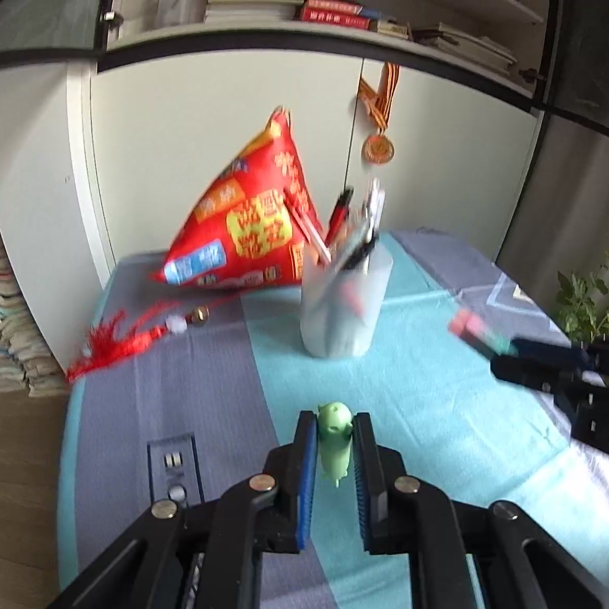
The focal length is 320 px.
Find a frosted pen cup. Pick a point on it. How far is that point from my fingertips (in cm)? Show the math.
Where the fingertips would meet: at (338, 424), depth ≈ 13.1 cm
Frosted pen cup: at (338, 312), depth ≈ 25.3 cm
Ahead = object depth - fingertip depth = 25.3 - 13.1 = 12.2 cm
Right of the fingertips ≈ 0.0 cm
Down from the fingertips ≈ -5.7 cm
Straight-line distance = √(ahead² + right² + down²) = √(12.2² + 0.0² + (-5.7)²) = 13.5 cm
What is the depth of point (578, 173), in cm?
59.2
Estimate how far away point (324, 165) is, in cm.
58.6
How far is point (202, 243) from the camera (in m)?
0.255
